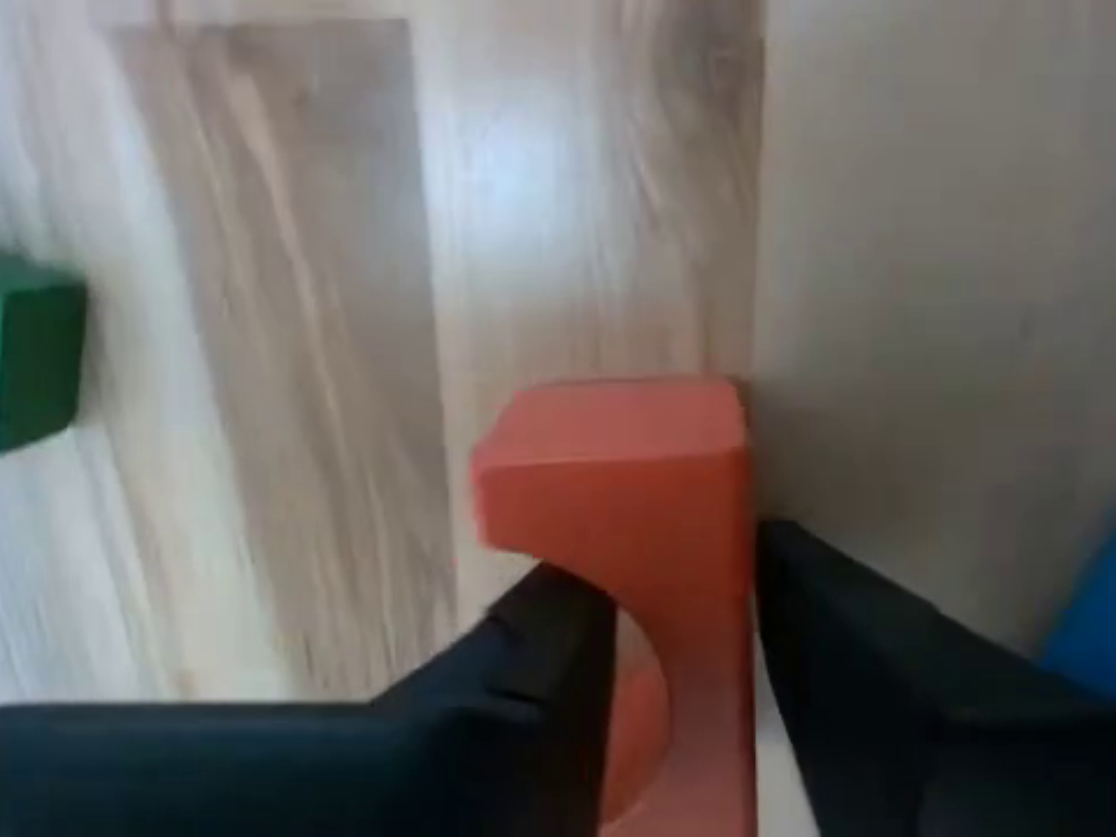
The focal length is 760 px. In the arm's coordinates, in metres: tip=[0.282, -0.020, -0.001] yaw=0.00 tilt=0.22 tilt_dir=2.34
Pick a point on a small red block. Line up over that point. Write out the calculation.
Small red block: pixel (619, 475)
Going straight down, the gripper lands at: (683, 556)
Offset right in the picture: about -0.005 m
Offset up in the picture: about 0.021 m
Picture right, in the arm's axes = (cos(yaw), sin(yaw)) = (cos(0.00), sin(0.00)) = (1.000, 0.000)
Picture up, in the arm's axes = (-sin(yaw), cos(yaw)) = (0.000, 1.000)
Move = offset right * picture right + offset up * picture up = -0.005 * (1.000, 0.000) + 0.021 * (0.000, 1.000) = (-0.005, 0.021) m
New position = tip + move = (0.282, -0.020) + (-0.005, 0.021) = (0.277, 0.001) m
Length of the move = sqrt((-0.005)^2 + 0.021^2) = 0.022 m
Lined up to begin with (within 0.02 m)? 0.022 >= 0.02, so no
